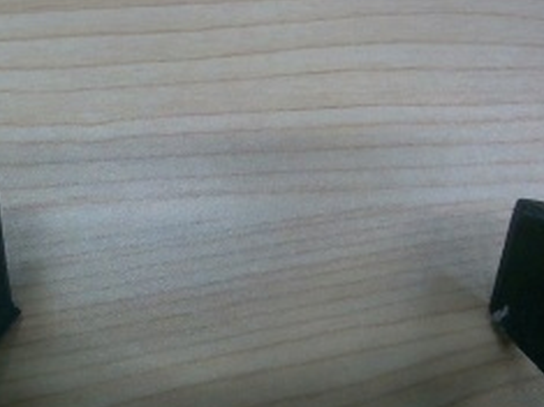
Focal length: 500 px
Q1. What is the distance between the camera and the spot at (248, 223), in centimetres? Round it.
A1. The camera is 11 cm from the spot at (248, 223).

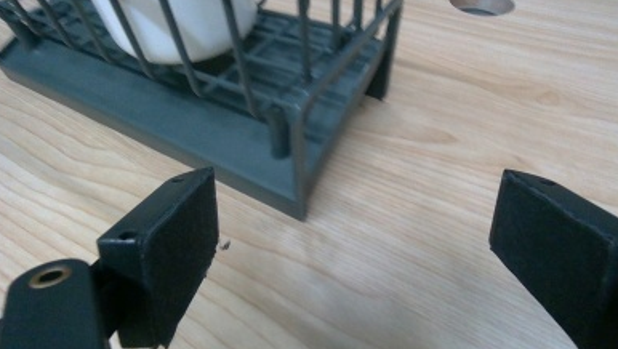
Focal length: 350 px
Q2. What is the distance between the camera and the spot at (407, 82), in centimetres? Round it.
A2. The camera is 21 cm from the spot at (407, 82).

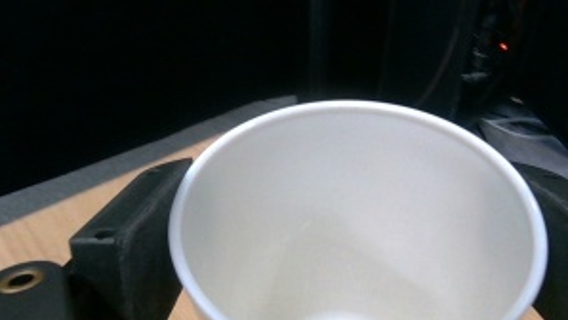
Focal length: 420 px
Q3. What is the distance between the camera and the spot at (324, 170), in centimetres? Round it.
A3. The camera is 12 cm from the spot at (324, 170).

